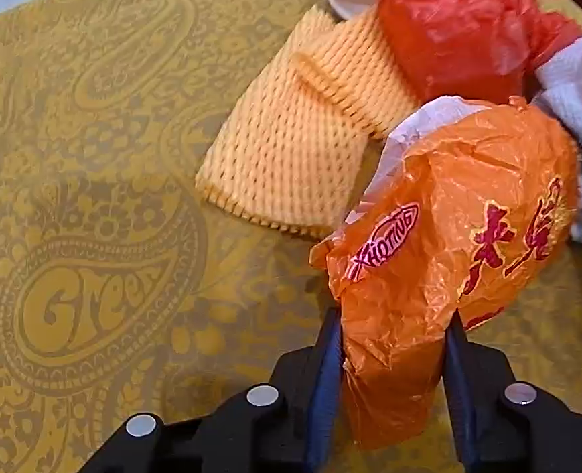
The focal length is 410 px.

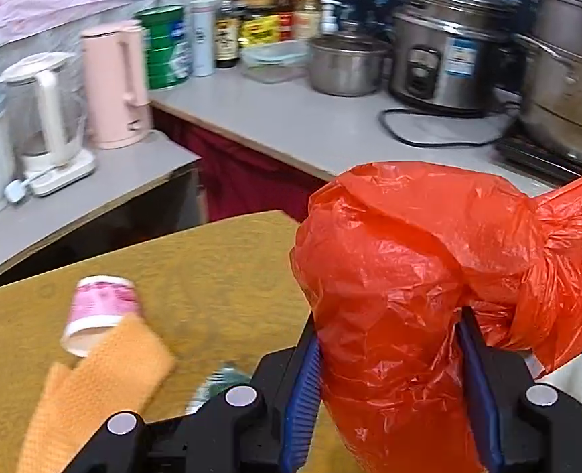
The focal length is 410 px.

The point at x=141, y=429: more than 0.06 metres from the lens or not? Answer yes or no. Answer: Yes
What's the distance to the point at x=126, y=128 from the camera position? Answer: 0.790 metres
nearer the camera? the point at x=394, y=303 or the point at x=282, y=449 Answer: The point at x=282, y=449
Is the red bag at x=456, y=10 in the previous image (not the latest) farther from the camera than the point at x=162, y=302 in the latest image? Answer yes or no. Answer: No
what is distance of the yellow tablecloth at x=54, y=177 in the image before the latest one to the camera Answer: 0.194 metres
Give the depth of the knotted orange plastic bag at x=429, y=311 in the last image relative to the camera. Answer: 0.101 metres
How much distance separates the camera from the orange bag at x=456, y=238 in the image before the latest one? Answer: 0.097 metres
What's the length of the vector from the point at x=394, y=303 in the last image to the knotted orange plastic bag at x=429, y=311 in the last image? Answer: 0.010 metres
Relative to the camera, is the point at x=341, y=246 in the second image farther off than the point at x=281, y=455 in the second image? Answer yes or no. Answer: Yes
